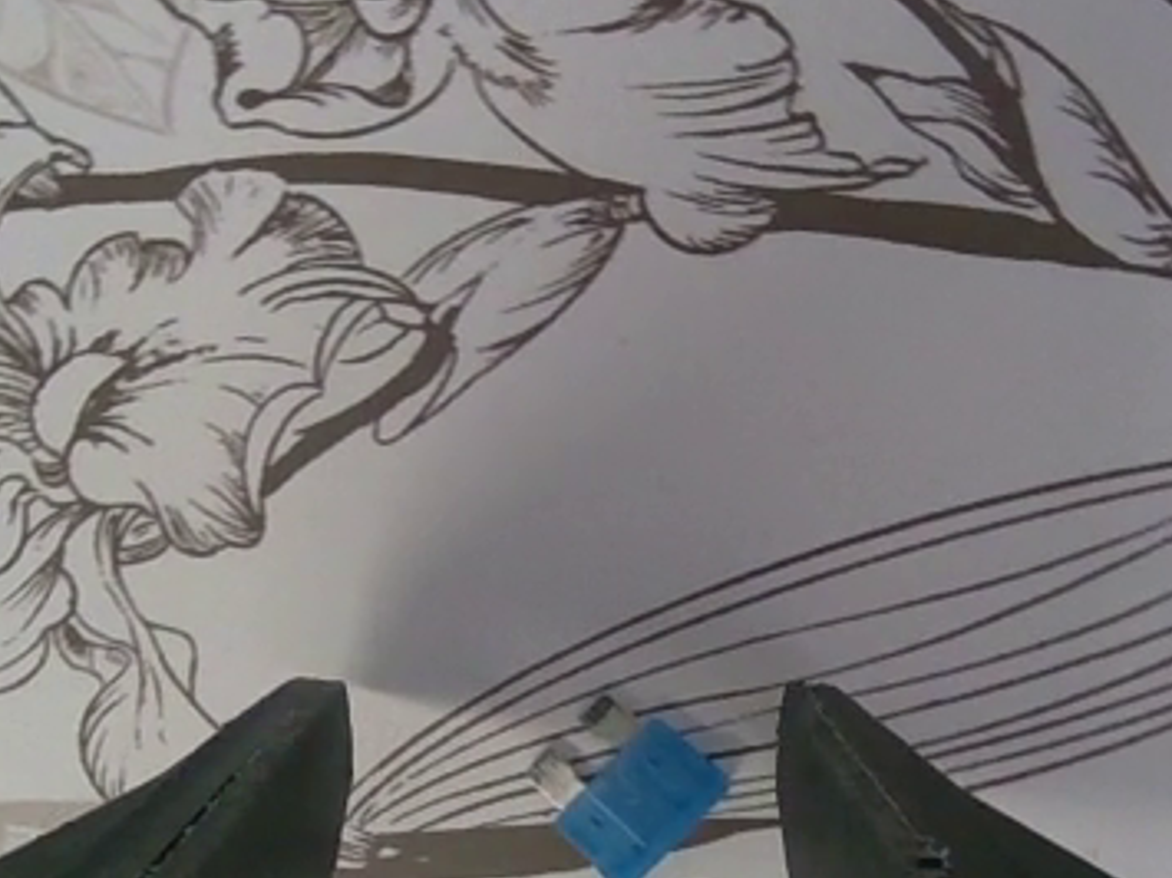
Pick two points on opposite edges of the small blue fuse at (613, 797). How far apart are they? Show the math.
True span ~ 1.8 cm
Edges: (571, 840), (678, 732)
Span in the image = sqrt((678 - 571)**2 + (840 - 732)**2) = 152 px
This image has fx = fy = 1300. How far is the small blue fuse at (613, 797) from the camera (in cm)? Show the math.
Distance from the camera = focal length * true span / span in the image = 1300 * 1.8 / 152 = 15.4 cm
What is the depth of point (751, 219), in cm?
14.8
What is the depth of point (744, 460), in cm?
15.1
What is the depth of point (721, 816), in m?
0.157
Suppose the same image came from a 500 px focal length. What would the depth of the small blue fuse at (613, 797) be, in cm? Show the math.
Distance from the camera = focal length * true span / span in the image = 500 * 1.8 / 152 = 5.9 cm
